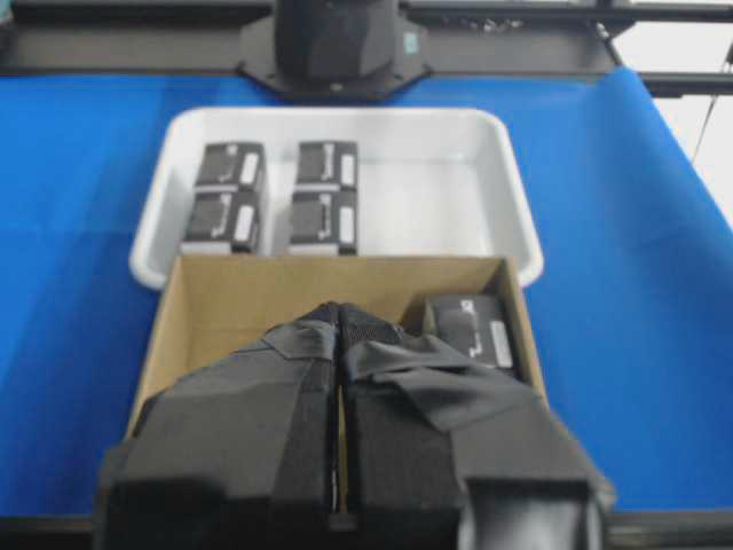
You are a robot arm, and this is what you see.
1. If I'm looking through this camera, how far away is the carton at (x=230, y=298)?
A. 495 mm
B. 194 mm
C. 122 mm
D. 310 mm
A.
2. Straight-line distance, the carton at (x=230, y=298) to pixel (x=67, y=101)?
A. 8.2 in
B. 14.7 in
B.
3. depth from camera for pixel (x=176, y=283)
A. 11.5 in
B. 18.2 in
B.
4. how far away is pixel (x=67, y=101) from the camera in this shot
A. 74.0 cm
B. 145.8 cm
A.
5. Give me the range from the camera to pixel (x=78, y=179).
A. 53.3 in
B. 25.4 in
B.
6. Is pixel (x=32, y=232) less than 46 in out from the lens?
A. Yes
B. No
A.
